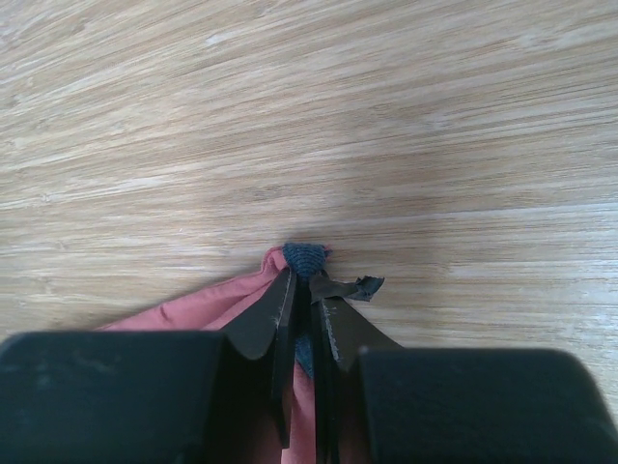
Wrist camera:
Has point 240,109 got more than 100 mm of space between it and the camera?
Yes.
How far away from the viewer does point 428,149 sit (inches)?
5.0
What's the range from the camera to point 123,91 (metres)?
0.177
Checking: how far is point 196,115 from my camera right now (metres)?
0.163
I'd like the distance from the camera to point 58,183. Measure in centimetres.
21.2
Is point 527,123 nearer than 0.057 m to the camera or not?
No.
